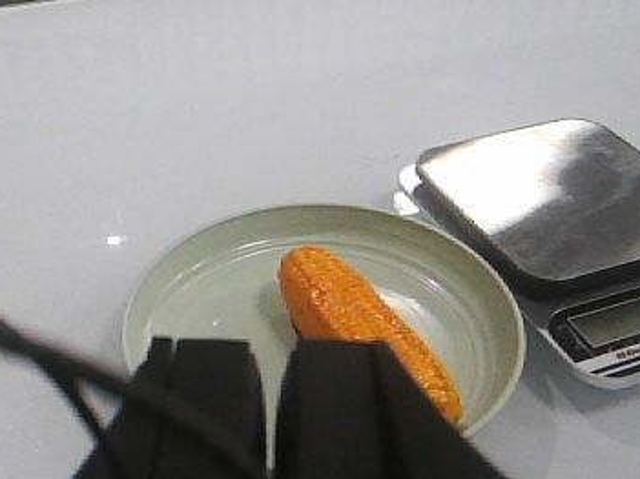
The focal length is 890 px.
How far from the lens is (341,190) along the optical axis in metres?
0.597

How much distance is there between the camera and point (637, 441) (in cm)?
43.0

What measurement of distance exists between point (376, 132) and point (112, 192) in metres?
0.199

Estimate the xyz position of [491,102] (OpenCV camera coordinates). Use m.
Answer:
(0.133, -0.107, 0.699)

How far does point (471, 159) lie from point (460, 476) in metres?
0.484

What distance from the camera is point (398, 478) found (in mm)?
87

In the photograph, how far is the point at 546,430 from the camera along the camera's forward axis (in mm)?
433

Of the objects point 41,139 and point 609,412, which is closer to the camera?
point 609,412

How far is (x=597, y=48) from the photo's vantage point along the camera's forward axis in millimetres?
781

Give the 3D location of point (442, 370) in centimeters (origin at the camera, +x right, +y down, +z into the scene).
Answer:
(5.4, 5.8, 40.4)

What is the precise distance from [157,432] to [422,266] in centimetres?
42.2

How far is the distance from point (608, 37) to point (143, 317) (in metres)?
0.531

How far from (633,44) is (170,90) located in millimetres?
403

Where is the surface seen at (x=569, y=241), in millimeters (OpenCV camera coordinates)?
(134, 1, 490)

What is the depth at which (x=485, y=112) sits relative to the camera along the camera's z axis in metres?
0.688

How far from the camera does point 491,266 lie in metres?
0.491

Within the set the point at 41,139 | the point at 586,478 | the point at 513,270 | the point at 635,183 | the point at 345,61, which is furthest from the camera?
the point at 345,61

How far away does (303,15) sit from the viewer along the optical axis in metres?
0.841

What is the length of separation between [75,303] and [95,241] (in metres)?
0.059

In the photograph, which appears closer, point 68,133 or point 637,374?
point 637,374

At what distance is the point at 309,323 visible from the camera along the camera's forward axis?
1.444 ft

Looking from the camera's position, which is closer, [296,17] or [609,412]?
[609,412]

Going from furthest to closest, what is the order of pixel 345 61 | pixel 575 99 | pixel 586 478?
pixel 345 61
pixel 575 99
pixel 586 478
